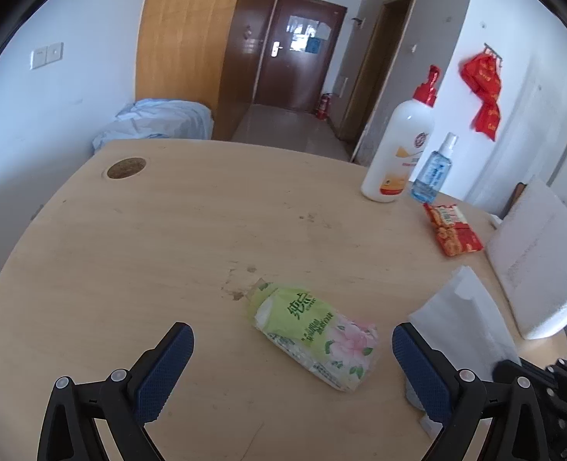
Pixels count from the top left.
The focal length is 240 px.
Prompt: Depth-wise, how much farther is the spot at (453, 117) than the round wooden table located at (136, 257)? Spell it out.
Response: Ninety-seven centimetres

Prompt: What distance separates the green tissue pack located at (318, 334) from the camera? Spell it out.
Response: Thirteen centimetres

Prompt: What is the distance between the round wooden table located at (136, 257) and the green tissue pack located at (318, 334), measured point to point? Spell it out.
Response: Fifteen centimetres

